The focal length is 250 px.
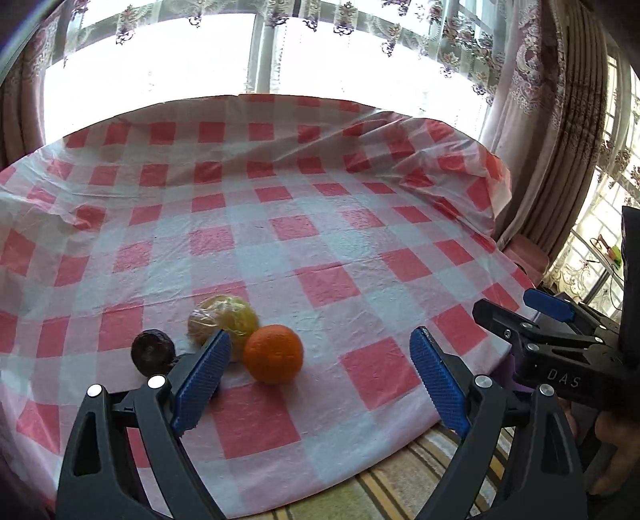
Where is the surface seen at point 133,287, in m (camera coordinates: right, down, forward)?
(-0.211, 0.024, 0.218)

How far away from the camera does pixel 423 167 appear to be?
1.563 ft

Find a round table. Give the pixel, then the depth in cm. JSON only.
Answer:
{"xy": [280, 224], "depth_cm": 34.3}

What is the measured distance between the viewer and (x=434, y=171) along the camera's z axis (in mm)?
460

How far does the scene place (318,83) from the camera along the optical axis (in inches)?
21.84

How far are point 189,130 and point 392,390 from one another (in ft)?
1.895

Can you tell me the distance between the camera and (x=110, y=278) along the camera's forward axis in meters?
0.218

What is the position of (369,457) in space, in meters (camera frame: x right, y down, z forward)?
(0.035, 0.139, 0.136)

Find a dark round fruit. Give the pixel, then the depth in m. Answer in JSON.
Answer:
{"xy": [153, 352], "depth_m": 0.150}

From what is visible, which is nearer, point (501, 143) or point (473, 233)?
point (473, 233)

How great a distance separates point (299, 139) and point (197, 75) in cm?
34.4

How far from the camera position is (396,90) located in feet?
2.081

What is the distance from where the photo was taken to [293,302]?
24.1 cm

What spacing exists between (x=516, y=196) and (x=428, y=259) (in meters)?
0.990

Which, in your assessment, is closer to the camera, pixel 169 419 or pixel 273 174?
pixel 169 419

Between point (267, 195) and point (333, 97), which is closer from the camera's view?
point (267, 195)

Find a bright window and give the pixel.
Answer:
[167,67]

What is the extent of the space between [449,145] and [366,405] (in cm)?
48.9

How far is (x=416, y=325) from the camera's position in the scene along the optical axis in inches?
9.30

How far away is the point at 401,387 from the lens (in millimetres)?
184
